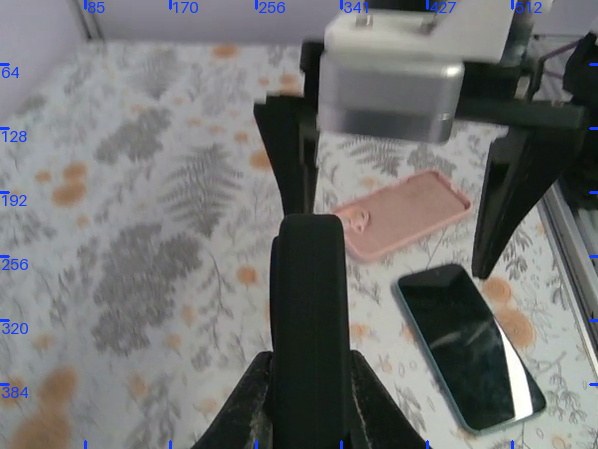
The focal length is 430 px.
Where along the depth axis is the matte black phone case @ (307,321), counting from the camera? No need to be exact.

72 mm

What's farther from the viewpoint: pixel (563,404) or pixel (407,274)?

pixel (407,274)

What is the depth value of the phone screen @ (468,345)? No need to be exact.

367 mm

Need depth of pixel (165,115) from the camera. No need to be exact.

610 mm

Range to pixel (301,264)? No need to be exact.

76 mm

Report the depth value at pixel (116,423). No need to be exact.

339 mm

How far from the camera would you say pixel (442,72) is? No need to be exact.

119 mm

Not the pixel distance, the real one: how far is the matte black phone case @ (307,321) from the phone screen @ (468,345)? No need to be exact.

340 mm

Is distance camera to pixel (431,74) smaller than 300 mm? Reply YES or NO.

YES

